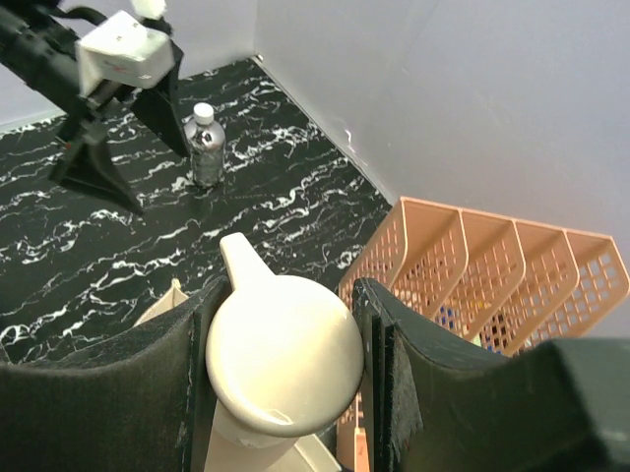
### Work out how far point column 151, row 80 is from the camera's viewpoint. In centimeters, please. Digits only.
29.0

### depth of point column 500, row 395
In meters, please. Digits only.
0.047

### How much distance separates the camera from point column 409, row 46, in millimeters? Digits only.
671

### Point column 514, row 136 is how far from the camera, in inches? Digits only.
23.8

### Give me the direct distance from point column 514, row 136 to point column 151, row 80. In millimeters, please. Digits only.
540

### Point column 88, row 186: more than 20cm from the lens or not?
Yes

